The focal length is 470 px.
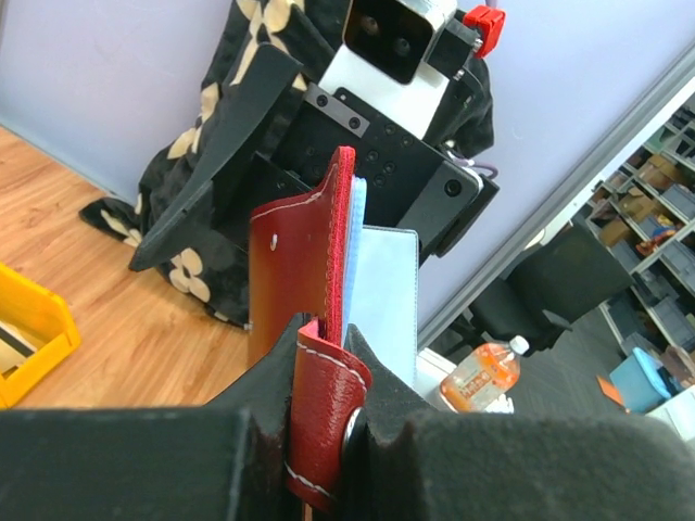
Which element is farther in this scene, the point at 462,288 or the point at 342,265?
the point at 462,288

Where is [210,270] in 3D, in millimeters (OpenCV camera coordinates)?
(-219, 16, 738)

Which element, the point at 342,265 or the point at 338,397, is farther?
the point at 342,265

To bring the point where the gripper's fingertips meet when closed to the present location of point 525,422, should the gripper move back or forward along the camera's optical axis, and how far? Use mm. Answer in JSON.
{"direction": "back", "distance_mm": 115}

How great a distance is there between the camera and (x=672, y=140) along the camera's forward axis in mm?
5476

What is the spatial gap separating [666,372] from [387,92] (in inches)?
174.86

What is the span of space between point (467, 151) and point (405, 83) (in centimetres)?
53.6

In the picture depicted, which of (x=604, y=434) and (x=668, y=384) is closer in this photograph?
(x=604, y=434)

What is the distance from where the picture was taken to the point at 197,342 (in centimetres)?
73.3

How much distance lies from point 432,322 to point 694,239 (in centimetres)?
485.6

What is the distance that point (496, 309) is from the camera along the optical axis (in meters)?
2.49

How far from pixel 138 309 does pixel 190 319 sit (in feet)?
0.27

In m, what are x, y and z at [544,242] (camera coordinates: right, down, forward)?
(1.183, -0.107, 2.857)

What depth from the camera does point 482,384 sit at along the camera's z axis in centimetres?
91.3

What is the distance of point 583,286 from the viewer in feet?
8.14

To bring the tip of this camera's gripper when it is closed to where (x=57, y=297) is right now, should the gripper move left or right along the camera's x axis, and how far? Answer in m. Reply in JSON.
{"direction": "left", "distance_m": 0.351}

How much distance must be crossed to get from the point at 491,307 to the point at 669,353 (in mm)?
2570

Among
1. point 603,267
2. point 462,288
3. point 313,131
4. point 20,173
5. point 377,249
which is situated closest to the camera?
point 377,249

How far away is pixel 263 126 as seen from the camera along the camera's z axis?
0.22 m

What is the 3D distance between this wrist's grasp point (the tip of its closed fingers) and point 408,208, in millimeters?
100

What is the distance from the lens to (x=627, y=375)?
12.454ft

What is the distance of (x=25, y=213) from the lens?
0.73 m

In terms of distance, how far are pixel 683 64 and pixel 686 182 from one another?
533.8 cm

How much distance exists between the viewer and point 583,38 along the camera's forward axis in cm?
71.9

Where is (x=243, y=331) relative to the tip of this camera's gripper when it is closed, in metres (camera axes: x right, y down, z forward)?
(-0.174, 0.103, 0.656)

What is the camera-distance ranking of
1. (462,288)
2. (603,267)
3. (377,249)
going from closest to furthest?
(377,249)
(462,288)
(603,267)

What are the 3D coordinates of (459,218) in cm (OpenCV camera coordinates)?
(5.6, -2.1, 23.5)
